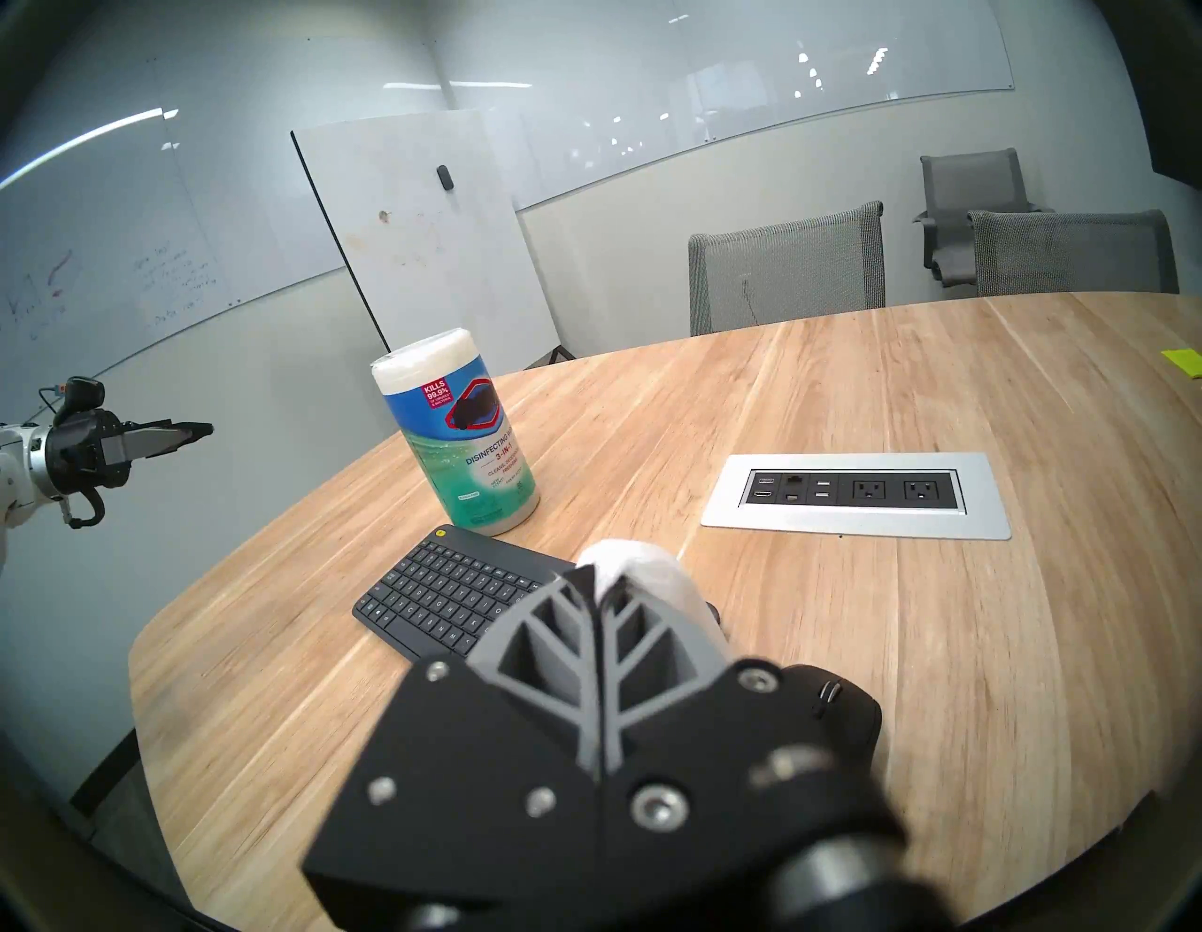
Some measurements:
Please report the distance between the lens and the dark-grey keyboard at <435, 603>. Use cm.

Its depth is about 40 centimetres.

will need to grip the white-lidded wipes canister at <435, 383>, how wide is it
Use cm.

Just about 10 centimetres.

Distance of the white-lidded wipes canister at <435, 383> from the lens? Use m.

It's 0.42 metres away.

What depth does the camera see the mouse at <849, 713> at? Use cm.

Approximately 21 centimetres.

